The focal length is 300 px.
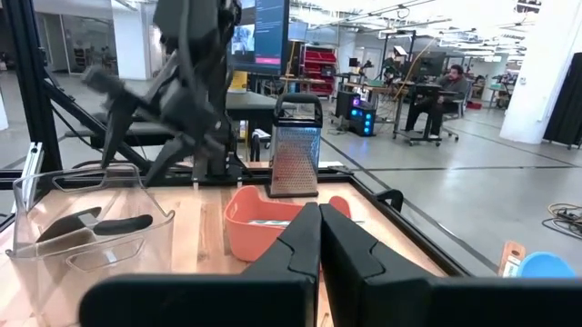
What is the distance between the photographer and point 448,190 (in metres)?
3.217

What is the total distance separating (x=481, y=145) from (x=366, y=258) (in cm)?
605.4

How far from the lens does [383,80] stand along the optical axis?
5.151 m

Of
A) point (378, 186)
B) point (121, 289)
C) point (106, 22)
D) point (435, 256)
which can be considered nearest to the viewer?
point (121, 289)

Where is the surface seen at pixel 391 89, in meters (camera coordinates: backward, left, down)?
(-4.946, -1.672, -1.269)

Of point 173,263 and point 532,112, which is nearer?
point 173,263

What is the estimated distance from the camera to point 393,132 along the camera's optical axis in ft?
17.609

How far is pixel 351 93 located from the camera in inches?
202.63

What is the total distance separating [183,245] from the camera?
50.4 centimetres

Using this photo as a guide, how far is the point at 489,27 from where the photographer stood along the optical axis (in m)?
5.299

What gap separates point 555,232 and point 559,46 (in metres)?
3.675

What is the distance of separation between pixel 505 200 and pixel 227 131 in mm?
3395

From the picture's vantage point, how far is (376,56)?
5.526 metres

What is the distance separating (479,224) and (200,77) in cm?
285.3

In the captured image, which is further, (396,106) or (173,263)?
(396,106)

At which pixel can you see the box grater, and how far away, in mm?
(295, 147), 695 mm

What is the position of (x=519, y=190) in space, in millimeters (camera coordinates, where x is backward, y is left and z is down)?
(-3390, -2632, 289)

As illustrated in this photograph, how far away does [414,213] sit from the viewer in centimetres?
264.8
